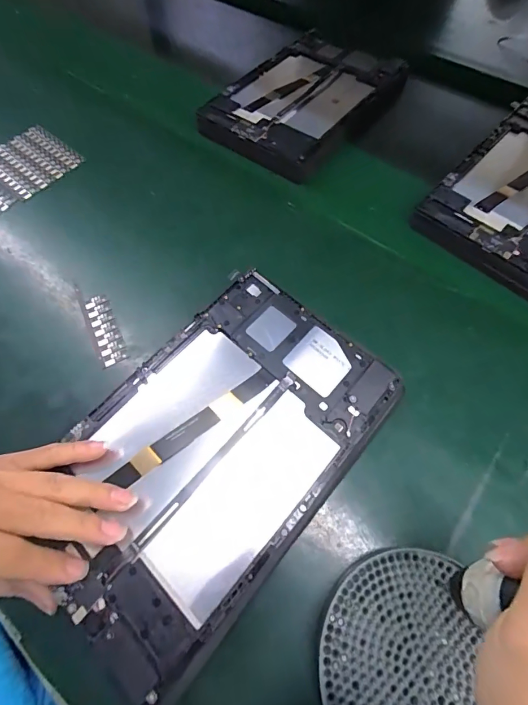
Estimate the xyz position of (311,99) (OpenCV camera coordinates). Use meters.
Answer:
(0.058, -0.305, 0.441)

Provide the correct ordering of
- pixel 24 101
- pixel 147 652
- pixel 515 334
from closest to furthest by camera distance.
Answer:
1. pixel 147 652
2. pixel 515 334
3. pixel 24 101

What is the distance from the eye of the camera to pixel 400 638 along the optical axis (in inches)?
9.97

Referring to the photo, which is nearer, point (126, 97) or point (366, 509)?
point (366, 509)

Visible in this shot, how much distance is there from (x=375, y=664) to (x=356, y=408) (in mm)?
141

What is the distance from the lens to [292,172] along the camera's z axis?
15.64 inches

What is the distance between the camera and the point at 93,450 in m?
0.27

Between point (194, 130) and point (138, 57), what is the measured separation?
0.663 feet

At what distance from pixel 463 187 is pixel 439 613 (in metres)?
0.35

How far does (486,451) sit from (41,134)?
0.55 m

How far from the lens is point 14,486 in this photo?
0.786 ft

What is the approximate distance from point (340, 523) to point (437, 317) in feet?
0.59

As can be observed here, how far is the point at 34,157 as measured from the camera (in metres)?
0.43

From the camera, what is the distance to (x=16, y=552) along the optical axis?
229 millimetres

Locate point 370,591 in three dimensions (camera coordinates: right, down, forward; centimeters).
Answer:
(6.5, 14.1, 26.1)

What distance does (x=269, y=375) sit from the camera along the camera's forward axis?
0.30 meters

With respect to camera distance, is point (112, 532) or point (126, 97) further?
point (126, 97)

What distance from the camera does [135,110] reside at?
1.643 ft

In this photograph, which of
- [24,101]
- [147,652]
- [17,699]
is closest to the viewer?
[147,652]

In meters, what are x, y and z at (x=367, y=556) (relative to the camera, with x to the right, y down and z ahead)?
(0.065, 0.124, 0.268)

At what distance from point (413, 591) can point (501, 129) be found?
447mm

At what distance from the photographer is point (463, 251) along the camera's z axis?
0.35 meters

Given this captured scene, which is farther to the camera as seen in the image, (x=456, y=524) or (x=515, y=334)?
(x=515, y=334)
